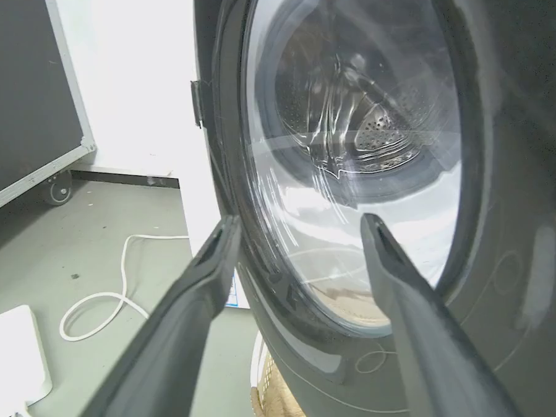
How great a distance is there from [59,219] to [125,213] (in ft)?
0.691

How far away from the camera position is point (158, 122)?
108.2cm

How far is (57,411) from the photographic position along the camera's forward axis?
0.538m

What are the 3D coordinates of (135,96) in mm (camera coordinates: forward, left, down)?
(1051, 475, -374)

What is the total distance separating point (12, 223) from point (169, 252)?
0.578 meters

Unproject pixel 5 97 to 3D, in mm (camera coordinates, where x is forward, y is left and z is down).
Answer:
(829, 717, -293)

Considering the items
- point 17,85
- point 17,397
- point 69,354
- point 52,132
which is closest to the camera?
point 17,397

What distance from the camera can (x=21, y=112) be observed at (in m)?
0.883

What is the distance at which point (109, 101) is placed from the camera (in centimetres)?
107.4

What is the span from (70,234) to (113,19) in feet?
2.181

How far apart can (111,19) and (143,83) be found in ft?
0.634

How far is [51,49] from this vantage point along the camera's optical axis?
0.938 m

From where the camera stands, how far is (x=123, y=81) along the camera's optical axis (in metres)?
1.028

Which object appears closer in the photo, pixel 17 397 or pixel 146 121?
pixel 17 397

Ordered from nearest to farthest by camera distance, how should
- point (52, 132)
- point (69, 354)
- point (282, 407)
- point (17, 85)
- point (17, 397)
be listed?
point (282, 407) → point (17, 397) → point (69, 354) → point (17, 85) → point (52, 132)

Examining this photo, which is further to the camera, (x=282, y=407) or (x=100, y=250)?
(x=100, y=250)

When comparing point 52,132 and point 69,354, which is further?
point 52,132

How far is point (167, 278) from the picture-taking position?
31.44 inches

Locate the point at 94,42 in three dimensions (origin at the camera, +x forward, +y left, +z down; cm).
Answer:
(97.5, 57.1, -51.7)

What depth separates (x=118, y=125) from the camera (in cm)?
111.9

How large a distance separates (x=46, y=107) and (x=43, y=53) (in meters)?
0.154

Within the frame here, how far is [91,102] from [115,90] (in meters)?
0.110

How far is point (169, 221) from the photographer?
3.356 ft
